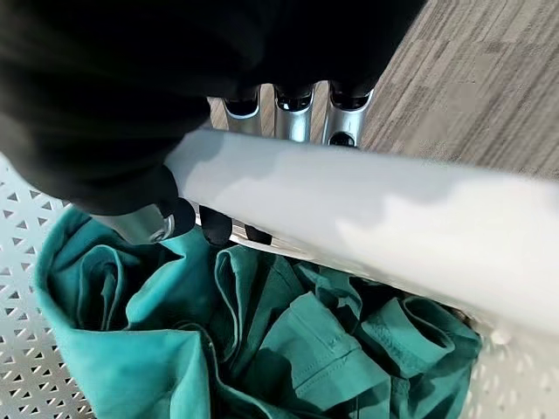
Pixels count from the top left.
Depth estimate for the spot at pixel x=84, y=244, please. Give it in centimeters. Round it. 15
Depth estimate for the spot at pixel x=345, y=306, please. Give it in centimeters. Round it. 15
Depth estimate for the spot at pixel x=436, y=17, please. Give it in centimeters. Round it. 70
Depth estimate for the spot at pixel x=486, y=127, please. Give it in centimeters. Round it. 57
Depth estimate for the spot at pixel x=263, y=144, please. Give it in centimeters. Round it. 7
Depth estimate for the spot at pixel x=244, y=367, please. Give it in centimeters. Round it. 15
